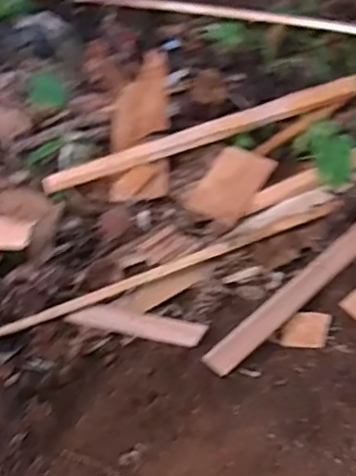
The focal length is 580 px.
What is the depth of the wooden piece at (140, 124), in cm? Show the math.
Opposite edges: (147, 53), (147, 201)
Real size ≈ 29.5 cm
Apparent size = 201 - 53 = 148 px
Distance = focal length × real size / apparent size = 580 × 29.5 / 148 = 115.6 cm
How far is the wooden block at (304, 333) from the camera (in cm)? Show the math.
Opposite edges: (280, 330), (329, 330)
Real size ≈ 7.2 cm
Apparent size = 329 - 280 = 49 px
Distance = focal length × real size / apparent size = 580 × 7.2 / 49 = 85.2 cm
